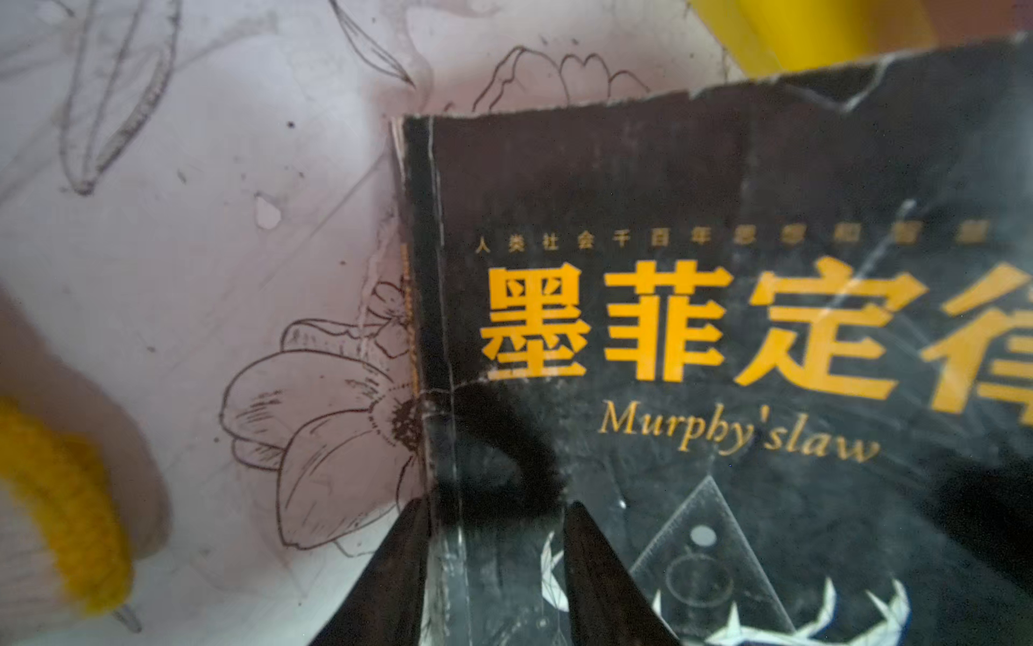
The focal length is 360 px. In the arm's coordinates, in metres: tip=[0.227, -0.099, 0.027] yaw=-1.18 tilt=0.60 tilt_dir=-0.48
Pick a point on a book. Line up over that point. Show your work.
Book: pixel (719, 294)
Spot straight below the gripper: (493, 524)
Offset right in the image ≈ 0.034 m
Offset up in the image ≈ 0.056 m
Image right, in the arm's axes = (cos(yaw), sin(yaw)) = (cos(-1.18), sin(-1.18)) = (0.381, -0.925)
Image up, in the arm's axes = (-sin(yaw), cos(yaw)) = (0.925, 0.381)
Move = offset right · image right + offset up · image up = 0.034 · (0.381, -0.925) + 0.056 · (0.925, 0.381) = (0.065, -0.010) m
New position = tip + move = (0.227, -0.099) + (0.065, -0.010) = (0.292, -0.109) m
Length of the move = √(0.065² + (-0.010)²) = 0.066 m
Already lined up (within 0.02 m)? 0.066 ≥ 0.02, so no
